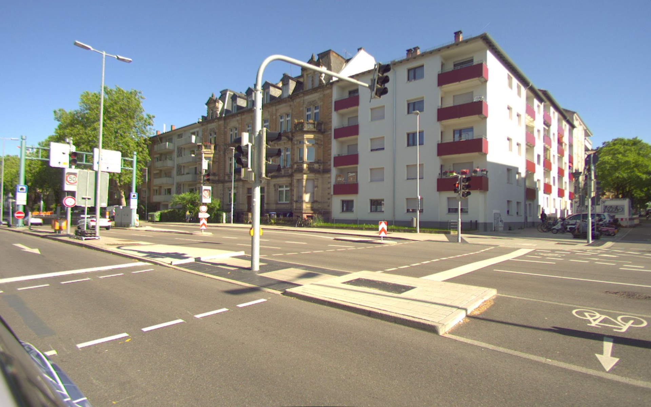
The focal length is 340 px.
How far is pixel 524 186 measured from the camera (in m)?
33.1

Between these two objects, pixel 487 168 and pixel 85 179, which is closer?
pixel 85 179

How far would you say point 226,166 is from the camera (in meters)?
46.1

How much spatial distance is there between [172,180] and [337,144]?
33.3 meters

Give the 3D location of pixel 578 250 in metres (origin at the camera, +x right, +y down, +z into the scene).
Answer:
(10.62, 1.94, 13.93)

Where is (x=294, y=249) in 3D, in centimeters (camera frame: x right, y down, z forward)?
(-108, 187, 1380)

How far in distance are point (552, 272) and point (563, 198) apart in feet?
159

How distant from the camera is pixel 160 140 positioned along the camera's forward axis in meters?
59.0

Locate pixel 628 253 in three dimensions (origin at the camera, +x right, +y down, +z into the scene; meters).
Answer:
(11.80, 1.89, 12.95)

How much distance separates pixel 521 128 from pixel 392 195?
49.4ft

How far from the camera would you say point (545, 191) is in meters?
39.7

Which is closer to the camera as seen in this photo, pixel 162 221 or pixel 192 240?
pixel 192 240

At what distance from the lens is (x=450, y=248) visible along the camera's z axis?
1528cm

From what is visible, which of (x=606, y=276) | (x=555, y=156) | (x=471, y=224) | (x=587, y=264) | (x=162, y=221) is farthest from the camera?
(x=162, y=221)

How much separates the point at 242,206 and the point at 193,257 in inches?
1342

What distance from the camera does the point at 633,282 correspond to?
7090 mm

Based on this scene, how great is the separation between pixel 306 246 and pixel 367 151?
17444 mm

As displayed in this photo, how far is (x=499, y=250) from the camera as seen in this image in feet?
45.8

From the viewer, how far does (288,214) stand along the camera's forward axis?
38.2m

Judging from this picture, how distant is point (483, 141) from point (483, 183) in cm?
305

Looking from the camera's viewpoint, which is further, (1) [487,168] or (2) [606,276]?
(1) [487,168]

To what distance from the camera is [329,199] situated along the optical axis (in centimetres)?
3395

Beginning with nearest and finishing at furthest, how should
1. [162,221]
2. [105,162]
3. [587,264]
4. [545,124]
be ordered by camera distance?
[587,264]
[105,162]
[545,124]
[162,221]
